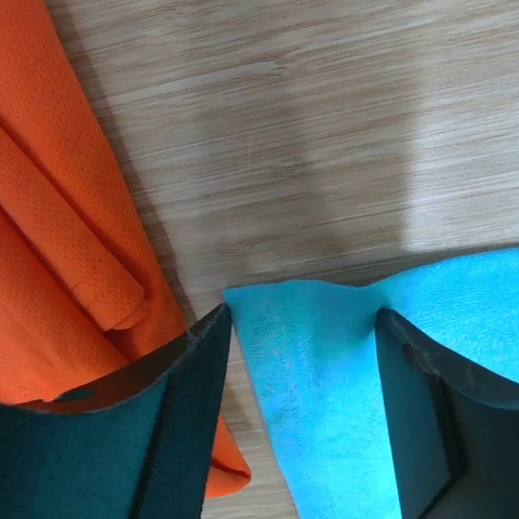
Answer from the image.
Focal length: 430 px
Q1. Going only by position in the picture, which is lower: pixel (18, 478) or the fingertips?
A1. pixel (18, 478)

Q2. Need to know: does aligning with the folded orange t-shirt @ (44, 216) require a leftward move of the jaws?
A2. yes

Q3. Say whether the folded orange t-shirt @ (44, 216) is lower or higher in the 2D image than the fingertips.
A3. higher

